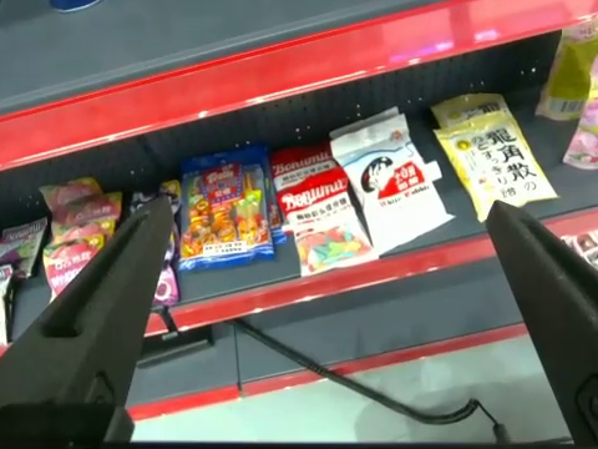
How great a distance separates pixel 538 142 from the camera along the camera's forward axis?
0.705m

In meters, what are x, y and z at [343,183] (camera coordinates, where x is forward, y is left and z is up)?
(0.666, -0.072, 0.065)

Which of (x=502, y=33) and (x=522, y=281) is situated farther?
(x=502, y=33)

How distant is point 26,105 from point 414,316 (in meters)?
0.871

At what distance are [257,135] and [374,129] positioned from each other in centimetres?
21.6

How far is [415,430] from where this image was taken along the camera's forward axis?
0.926 meters

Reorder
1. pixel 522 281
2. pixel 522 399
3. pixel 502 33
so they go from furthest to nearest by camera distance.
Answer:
pixel 522 399 > pixel 502 33 > pixel 522 281

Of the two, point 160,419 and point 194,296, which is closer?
point 194,296

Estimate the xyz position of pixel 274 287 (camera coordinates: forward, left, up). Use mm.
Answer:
(643, 39, -100)

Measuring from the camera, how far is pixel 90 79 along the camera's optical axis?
313 mm

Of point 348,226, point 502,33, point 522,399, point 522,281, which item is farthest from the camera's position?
point 522,399

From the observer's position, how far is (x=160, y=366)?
99.8 centimetres

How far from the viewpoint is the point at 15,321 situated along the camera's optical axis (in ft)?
2.277

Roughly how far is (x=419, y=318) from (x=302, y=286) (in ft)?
1.454

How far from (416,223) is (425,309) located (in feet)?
1.322

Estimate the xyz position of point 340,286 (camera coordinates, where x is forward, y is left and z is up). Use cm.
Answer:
(65.4, -6.7, -10.0)

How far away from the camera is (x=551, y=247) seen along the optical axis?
0.105 metres

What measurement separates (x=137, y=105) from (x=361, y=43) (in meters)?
0.179

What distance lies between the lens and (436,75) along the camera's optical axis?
72.1 cm

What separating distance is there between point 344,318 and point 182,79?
30.81 inches

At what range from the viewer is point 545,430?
35.52 inches

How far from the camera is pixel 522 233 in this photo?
10.9 cm

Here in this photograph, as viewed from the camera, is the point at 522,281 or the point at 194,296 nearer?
the point at 522,281
